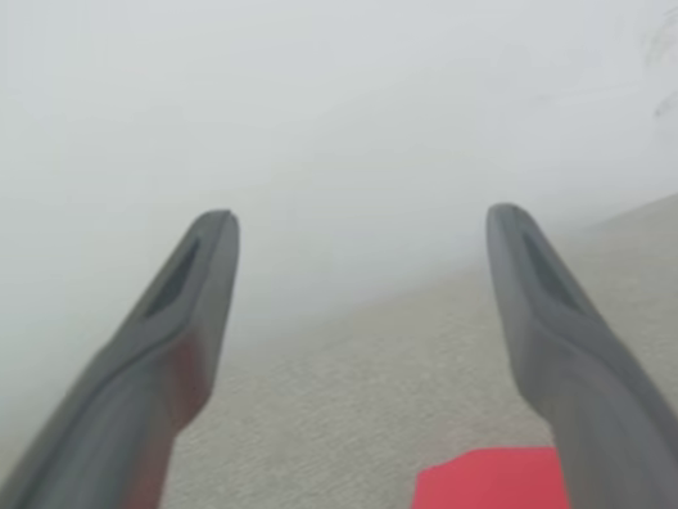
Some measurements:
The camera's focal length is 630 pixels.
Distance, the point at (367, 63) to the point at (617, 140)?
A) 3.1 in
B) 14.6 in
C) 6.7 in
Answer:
B
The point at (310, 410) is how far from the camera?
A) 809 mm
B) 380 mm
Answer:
B
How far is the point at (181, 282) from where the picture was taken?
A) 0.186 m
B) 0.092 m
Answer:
B
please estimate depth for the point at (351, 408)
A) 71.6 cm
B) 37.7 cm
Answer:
B
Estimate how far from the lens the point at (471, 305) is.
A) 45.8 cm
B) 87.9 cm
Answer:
A
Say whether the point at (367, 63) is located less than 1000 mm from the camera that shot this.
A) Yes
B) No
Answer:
A
